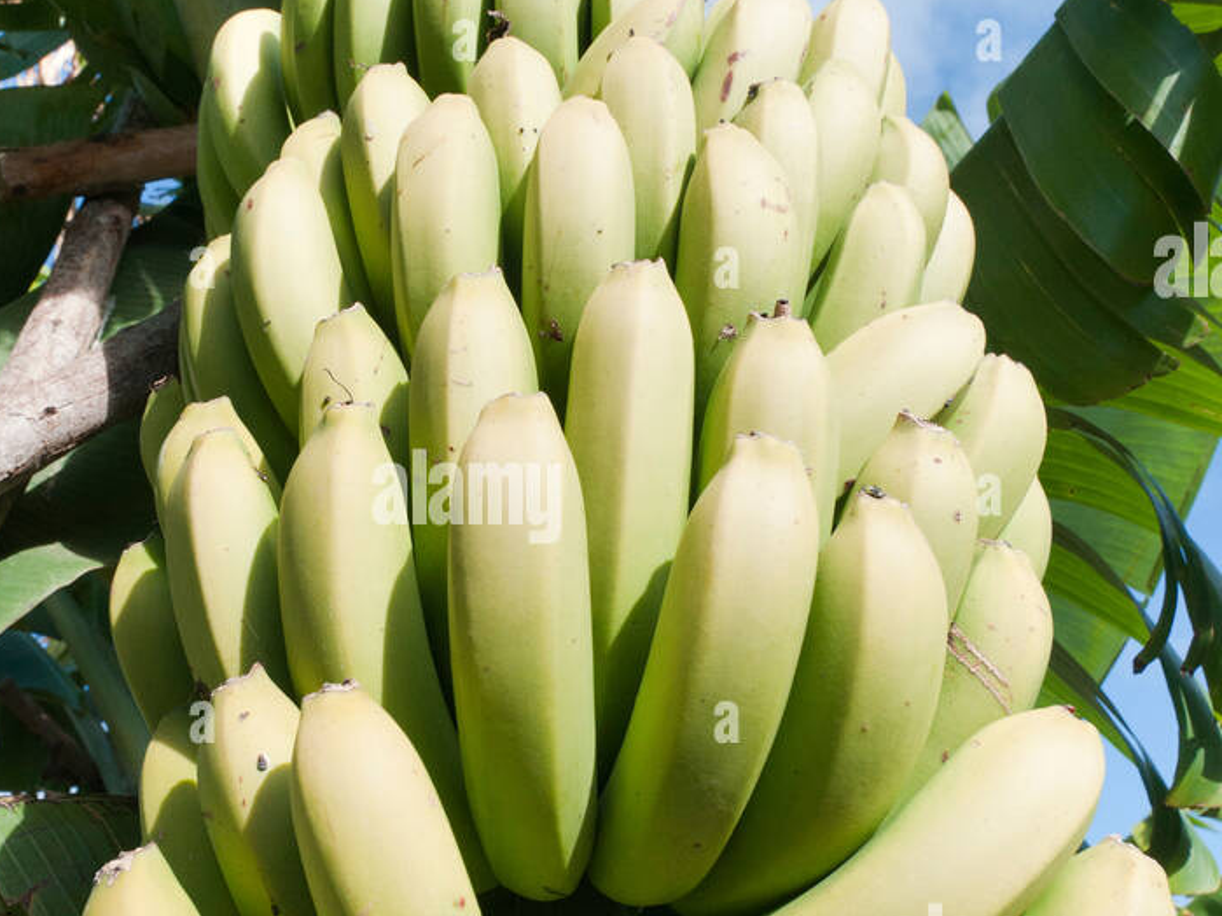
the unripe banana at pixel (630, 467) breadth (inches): 1.4
